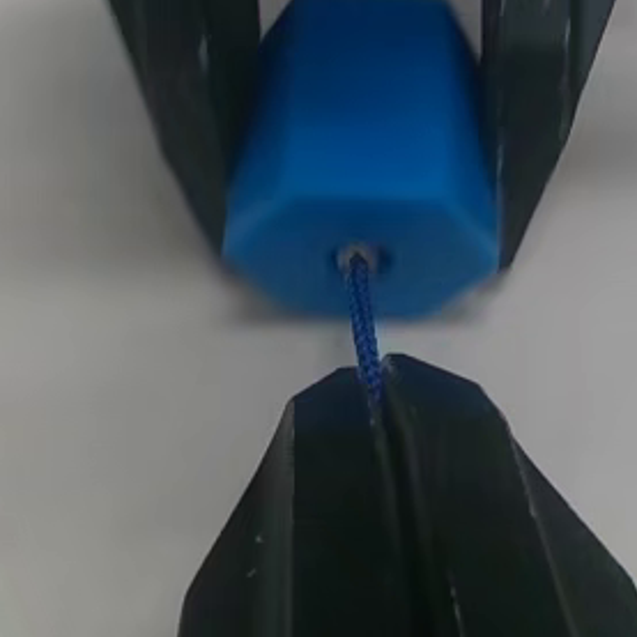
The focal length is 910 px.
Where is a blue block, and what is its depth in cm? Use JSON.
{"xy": [364, 150], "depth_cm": 9.4}
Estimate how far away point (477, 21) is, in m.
0.138
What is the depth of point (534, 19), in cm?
9.5
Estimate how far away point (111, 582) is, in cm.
10.4
